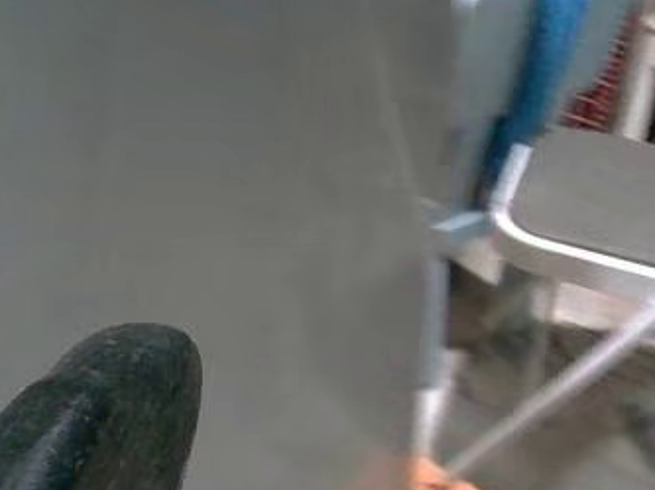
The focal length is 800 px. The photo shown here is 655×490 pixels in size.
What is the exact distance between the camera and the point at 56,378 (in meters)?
0.079

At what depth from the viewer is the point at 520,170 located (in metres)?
1.005

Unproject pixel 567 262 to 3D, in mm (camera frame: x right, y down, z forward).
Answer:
(262, 19, 857)

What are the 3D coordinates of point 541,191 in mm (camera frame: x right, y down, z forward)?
(260, -64, 958)

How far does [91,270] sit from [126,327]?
26.4 centimetres

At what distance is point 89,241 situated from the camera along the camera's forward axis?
1.120ft

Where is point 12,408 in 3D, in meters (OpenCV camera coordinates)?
(-0.029, 0.015, 0.075)

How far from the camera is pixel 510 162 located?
1.024m

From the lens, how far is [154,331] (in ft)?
0.314

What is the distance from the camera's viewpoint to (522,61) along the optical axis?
1014 millimetres

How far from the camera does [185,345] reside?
3.91 inches

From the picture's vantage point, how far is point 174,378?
9.2 cm

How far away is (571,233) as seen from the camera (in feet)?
2.892
